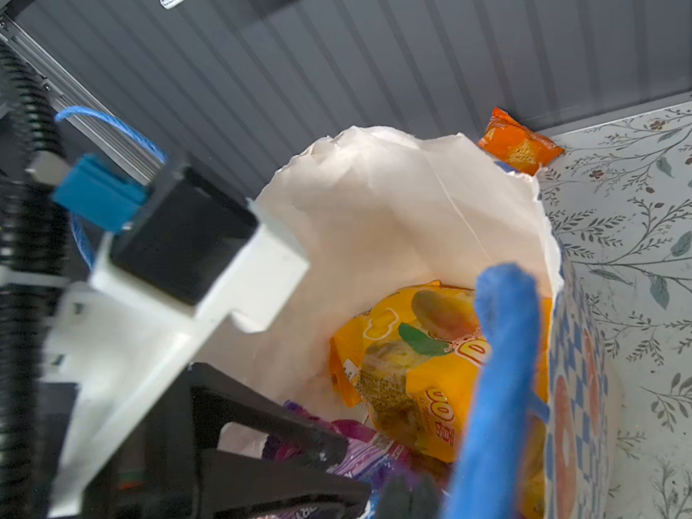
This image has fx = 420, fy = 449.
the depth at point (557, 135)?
21.7 inches
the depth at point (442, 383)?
9.7 inches
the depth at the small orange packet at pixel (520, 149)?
20.8 inches
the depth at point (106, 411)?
5.2 inches
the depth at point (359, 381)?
12.0 inches
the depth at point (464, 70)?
22.5 inches
